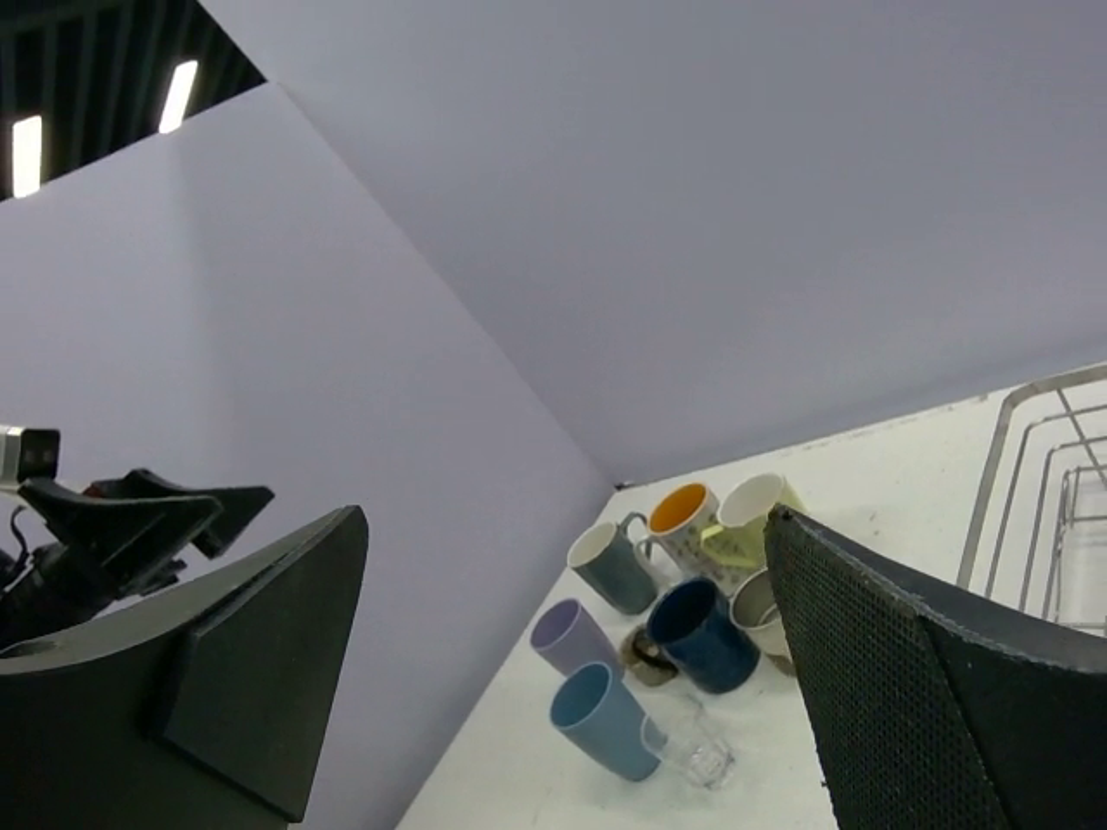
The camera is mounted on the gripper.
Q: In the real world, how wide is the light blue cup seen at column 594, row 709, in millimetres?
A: 67
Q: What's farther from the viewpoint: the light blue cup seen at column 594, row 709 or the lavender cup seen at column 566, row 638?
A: lavender cup
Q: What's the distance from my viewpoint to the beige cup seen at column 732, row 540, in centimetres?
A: 74.5
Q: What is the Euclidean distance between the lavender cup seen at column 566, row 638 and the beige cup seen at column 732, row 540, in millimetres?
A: 220
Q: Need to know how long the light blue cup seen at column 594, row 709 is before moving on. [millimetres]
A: 122
